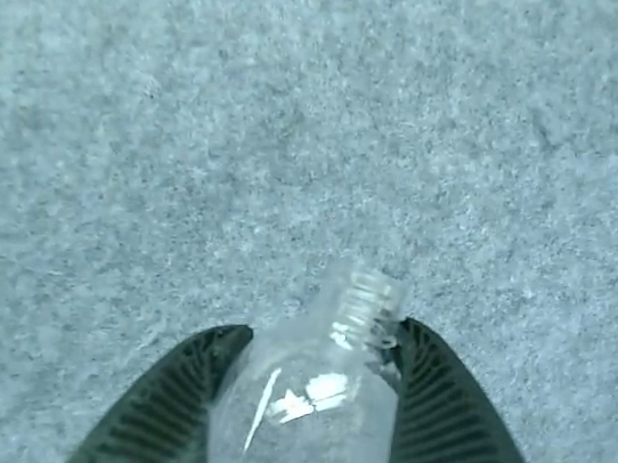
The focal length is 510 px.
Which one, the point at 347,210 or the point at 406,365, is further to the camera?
the point at 347,210

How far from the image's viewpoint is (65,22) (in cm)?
15.4

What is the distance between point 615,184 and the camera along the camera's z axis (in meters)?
0.204

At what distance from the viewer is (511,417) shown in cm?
19.3

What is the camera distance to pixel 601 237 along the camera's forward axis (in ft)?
0.664

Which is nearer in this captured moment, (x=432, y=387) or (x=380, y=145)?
(x=432, y=387)

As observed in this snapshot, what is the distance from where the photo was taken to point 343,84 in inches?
6.90

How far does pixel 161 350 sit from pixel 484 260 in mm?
118

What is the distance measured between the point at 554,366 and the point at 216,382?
0.491 feet

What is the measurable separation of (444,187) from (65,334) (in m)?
0.133

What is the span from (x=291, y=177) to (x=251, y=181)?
0.53 inches

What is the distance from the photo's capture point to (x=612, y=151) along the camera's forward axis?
203 mm

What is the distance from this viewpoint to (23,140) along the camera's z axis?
0.498 feet

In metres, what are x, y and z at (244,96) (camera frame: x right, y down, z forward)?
(-0.021, -0.044, 0.167)

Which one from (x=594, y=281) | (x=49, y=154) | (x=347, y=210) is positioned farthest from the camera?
(x=594, y=281)

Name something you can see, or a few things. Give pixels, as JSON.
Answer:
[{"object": "clear bottle", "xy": [307, 411]}]

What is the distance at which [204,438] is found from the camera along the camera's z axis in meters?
0.090

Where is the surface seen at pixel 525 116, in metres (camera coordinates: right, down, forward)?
(0.082, -0.044, 0.193)
